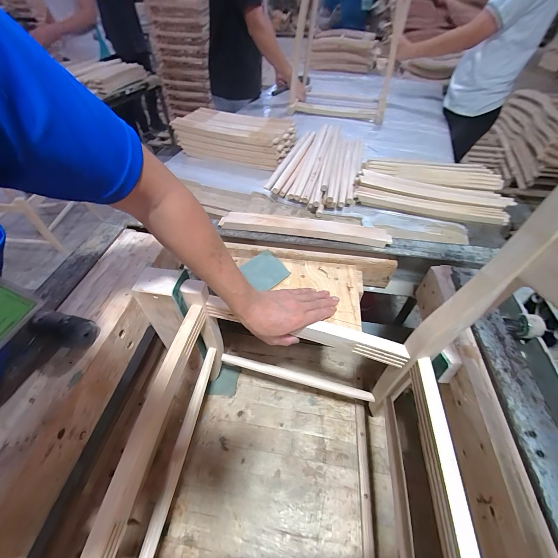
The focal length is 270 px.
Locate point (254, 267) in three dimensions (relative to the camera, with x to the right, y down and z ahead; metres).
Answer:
(-0.053, -0.025, 0.585)

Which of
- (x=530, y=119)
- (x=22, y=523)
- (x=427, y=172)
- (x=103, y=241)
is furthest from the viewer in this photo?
(x=530, y=119)

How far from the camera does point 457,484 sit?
13.63 inches

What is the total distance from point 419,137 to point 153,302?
1.27 metres

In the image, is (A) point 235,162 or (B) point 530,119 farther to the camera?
(B) point 530,119

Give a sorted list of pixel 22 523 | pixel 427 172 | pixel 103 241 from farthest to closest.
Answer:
pixel 427 172
pixel 103 241
pixel 22 523

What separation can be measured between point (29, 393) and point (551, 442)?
70.7 centimetres

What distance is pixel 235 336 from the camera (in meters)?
0.94

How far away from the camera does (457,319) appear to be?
364mm

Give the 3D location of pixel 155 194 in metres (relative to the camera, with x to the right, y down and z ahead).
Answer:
(-0.140, -0.096, 0.304)

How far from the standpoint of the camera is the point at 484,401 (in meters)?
0.39

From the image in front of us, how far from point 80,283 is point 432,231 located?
839 mm

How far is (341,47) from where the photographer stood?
5.715 feet

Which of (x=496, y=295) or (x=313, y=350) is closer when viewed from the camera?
(x=496, y=295)

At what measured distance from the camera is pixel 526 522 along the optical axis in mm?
305

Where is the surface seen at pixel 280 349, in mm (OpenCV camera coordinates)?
(5, 239, 905)

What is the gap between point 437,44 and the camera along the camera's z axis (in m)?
1.11

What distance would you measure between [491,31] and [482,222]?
876mm

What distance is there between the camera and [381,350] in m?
0.47

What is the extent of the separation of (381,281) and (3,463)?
70.0 cm

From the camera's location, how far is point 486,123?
48.57 inches

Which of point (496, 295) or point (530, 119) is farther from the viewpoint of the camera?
point (530, 119)

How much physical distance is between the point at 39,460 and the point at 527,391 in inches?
26.31
